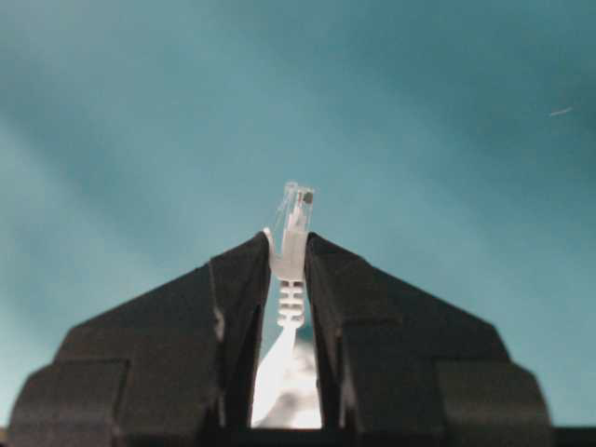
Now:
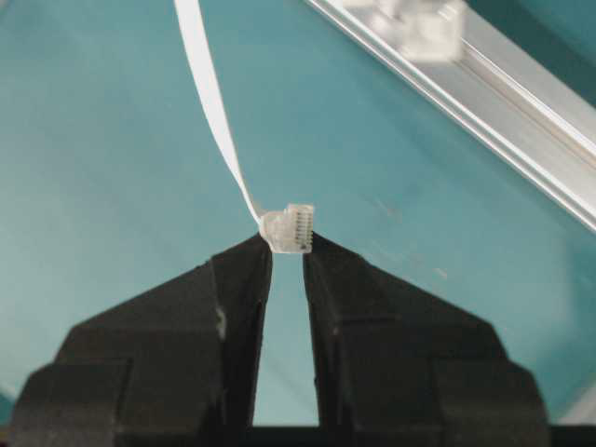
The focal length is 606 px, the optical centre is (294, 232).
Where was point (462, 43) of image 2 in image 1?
out of view
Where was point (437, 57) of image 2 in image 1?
out of view
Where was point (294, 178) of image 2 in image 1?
out of view
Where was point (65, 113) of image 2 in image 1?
out of view
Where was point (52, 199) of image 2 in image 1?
out of view
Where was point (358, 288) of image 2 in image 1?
on the gripper
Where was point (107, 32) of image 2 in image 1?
out of view
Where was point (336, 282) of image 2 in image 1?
on the gripper
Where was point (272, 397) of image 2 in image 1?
out of view
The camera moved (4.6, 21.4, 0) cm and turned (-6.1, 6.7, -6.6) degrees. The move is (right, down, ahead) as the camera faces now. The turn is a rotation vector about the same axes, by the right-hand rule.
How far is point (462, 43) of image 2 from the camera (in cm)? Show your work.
Same point in image 1: out of view, so can't triangulate
Estimated depth ≈ 22.1 cm
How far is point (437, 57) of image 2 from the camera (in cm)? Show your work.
Same point in image 1: out of view, so can't triangulate
Estimated depth ≈ 22.4 cm
